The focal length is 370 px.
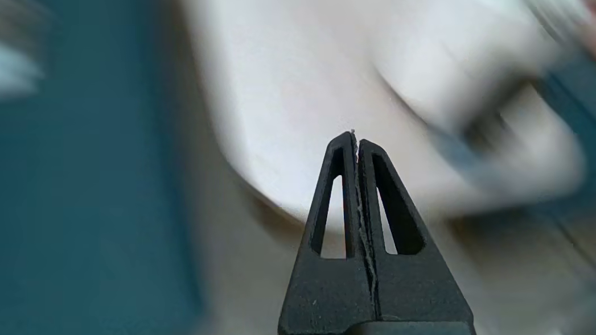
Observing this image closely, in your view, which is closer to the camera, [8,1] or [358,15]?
[358,15]

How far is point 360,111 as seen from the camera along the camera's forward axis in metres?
0.630

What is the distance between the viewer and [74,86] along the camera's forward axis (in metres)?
0.892

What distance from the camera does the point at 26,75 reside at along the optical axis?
88.6cm

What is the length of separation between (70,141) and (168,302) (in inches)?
16.11

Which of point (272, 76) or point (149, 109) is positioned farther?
point (149, 109)

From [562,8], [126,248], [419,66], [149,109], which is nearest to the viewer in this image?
[562,8]

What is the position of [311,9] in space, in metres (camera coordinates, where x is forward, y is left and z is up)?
(0.756, -0.027, 0.325)

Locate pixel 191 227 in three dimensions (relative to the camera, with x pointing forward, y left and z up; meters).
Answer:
(0.780, 0.218, -0.123)

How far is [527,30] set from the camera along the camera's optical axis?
1.578ft

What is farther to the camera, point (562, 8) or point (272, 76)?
point (272, 76)

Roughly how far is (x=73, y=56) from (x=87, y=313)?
63.0 cm

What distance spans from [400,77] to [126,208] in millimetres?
579

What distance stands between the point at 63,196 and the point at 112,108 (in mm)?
235

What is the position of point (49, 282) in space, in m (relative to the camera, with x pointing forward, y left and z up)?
(0.662, 0.424, -0.198)

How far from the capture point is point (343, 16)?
766 millimetres

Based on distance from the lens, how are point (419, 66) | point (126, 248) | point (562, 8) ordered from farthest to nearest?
point (126, 248)
point (419, 66)
point (562, 8)

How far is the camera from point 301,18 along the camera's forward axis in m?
0.733

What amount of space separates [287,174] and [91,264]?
1.377ft

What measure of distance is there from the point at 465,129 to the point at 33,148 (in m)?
0.847

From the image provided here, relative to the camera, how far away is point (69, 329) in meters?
0.631

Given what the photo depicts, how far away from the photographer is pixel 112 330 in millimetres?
640

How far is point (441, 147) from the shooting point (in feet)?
2.032
